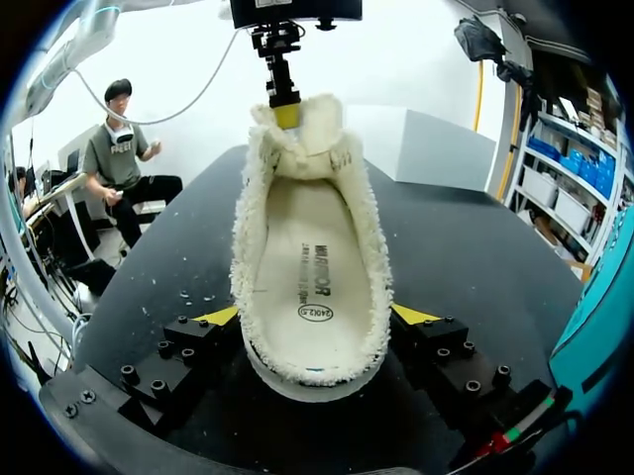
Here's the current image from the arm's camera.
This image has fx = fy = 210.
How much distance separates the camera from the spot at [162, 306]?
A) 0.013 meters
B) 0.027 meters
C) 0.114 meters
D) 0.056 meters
C)
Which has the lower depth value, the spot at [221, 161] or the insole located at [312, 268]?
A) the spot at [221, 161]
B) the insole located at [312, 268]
B)
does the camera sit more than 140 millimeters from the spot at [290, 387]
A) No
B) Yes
A)
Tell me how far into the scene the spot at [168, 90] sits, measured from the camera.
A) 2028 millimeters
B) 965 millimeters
B)
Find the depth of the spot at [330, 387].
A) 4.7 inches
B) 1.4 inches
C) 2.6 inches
C)
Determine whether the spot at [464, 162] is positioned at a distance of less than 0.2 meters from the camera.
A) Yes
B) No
B)
